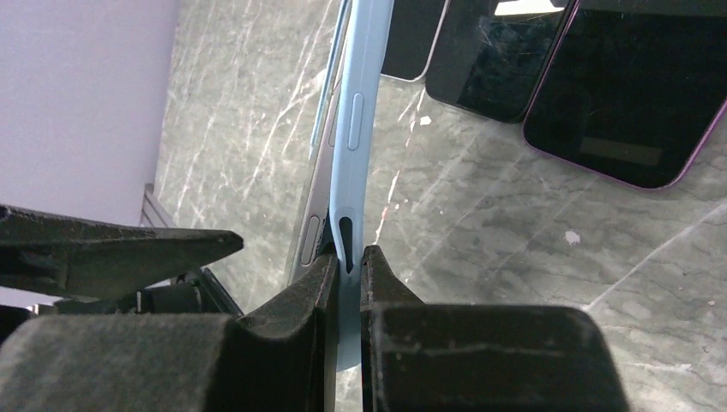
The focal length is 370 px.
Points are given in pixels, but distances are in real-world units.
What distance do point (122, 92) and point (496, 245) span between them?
2.015ft

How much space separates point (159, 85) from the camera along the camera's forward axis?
599 millimetres

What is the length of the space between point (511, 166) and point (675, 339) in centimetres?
10.4

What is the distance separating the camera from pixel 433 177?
237mm

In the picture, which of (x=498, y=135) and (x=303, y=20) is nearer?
(x=498, y=135)

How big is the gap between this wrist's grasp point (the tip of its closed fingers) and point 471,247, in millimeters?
95

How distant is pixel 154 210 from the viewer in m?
0.624

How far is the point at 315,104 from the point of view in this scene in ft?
1.058

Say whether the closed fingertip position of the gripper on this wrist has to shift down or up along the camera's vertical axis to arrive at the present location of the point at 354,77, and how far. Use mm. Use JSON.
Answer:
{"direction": "up", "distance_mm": 58}

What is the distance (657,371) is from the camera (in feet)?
0.514

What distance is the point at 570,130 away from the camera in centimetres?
17.5

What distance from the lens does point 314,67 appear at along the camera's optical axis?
1.064 ft

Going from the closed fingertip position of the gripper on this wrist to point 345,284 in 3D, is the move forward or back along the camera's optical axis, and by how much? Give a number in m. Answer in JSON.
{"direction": "back", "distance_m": 0.051}

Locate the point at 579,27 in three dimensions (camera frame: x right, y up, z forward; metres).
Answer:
(0.098, 0.082, 0.172)

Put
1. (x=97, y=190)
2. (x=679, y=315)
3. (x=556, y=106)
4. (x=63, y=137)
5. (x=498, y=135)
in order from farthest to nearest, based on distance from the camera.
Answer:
(x=97, y=190)
(x=63, y=137)
(x=498, y=135)
(x=556, y=106)
(x=679, y=315)

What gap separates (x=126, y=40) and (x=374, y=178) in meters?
0.511

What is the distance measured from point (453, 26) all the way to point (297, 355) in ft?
0.721

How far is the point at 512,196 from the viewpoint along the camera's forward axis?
0.201m

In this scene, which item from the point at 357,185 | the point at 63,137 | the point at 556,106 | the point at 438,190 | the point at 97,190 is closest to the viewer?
the point at 357,185

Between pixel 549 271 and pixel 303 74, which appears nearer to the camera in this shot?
pixel 549 271

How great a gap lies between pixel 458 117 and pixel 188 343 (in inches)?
8.47

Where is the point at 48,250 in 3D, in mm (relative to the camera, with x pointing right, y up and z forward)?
(-107, -15, 123)

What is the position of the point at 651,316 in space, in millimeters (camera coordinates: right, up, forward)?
(121, -48, 158)

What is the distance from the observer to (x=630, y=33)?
158 mm

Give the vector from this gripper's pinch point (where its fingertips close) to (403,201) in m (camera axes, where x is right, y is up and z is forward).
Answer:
(0.028, 0.021, 0.105)

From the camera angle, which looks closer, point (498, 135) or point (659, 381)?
point (659, 381)

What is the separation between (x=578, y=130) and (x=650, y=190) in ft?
0.130
